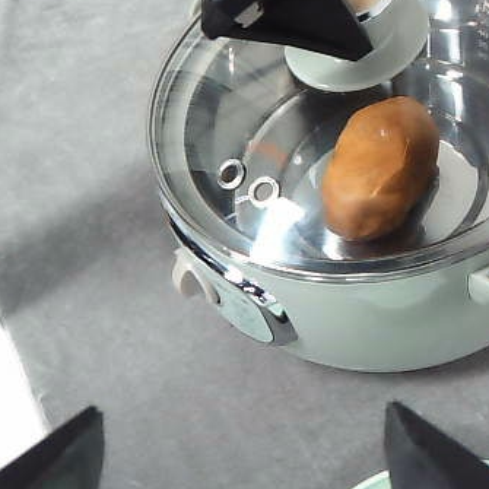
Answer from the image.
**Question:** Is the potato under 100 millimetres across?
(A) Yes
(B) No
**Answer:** A

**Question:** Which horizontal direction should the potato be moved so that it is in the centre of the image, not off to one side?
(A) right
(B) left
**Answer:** B

